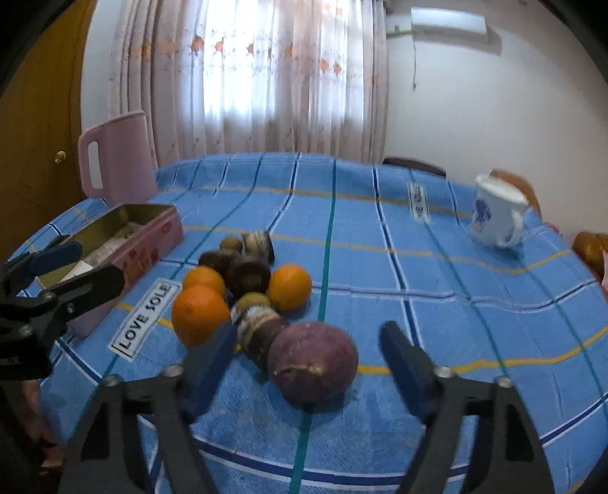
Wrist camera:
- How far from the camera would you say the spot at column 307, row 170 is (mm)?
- 419 millimetres
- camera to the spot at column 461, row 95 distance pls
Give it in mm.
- 1438 millimetres
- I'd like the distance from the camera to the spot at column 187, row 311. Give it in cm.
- 12.9 centimetres
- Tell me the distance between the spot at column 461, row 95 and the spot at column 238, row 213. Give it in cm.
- 247.6 centimetres
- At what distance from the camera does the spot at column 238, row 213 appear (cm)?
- 34.2 centimetres
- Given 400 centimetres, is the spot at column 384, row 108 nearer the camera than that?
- yes
